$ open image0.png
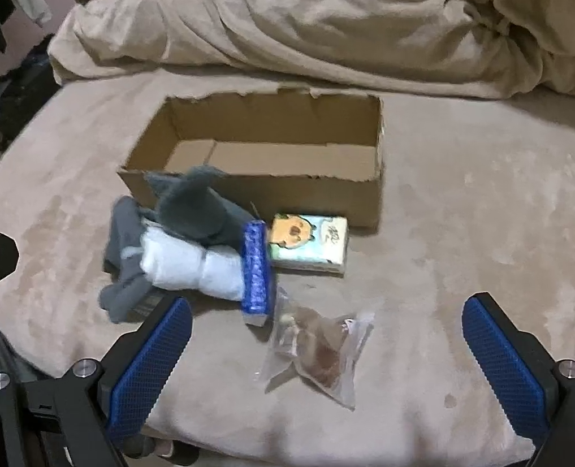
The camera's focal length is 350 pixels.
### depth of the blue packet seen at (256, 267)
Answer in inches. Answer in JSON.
{"answer_in": 9.8}

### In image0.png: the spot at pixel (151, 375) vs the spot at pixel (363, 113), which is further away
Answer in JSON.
{"answer": "spot at pixel (363, 113)"}

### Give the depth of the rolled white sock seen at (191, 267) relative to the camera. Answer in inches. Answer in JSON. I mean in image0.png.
{"answer_in": 10.3}

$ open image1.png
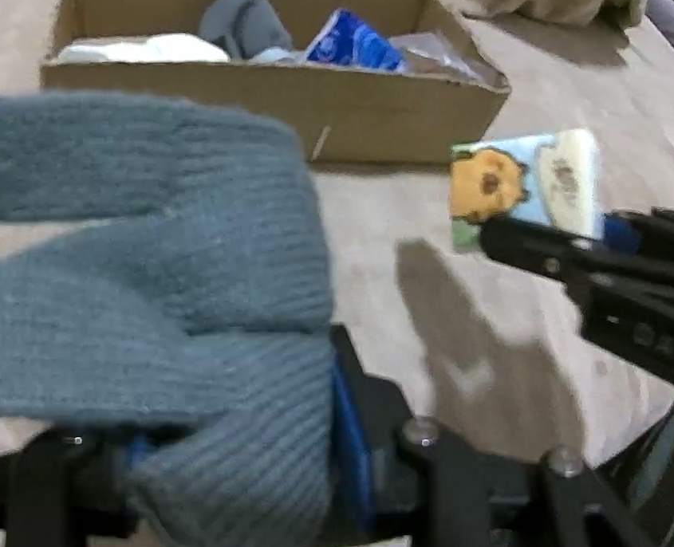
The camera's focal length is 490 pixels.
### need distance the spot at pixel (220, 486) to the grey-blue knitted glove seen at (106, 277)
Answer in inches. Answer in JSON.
{"answer_in": 1.7}

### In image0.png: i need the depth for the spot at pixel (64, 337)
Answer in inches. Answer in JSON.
{"answer_in": 11.9}

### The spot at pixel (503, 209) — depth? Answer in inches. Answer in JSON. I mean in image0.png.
{"answer_in": 11.9}

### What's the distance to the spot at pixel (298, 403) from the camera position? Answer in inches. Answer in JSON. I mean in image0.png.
{"answer_in": 9.8}

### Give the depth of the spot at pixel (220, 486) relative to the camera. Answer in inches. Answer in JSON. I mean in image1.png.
{"answer_in": 3.1}

